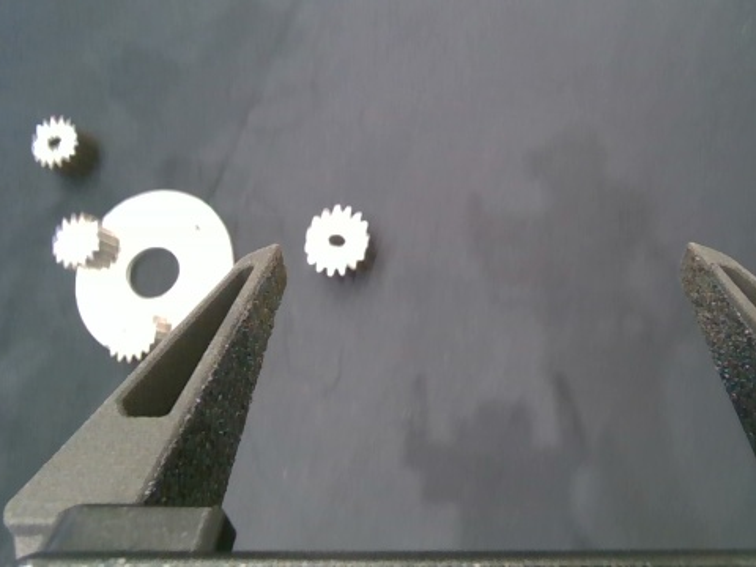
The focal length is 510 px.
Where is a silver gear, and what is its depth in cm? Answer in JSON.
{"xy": [87, 244], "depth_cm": 40.7}
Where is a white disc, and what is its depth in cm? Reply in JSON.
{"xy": [164, 219], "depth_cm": 43.5}
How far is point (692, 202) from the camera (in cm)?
39.9
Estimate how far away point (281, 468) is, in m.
0.395
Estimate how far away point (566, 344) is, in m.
0.389
